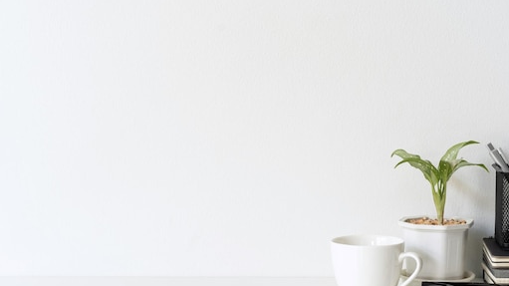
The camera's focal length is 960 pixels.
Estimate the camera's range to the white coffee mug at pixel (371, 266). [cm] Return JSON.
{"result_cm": 112.2}

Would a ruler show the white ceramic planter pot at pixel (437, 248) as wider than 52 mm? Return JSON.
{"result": true}

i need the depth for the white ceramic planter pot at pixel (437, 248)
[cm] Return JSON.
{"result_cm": 117.9}

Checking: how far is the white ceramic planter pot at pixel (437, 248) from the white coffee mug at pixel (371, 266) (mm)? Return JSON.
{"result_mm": 104}

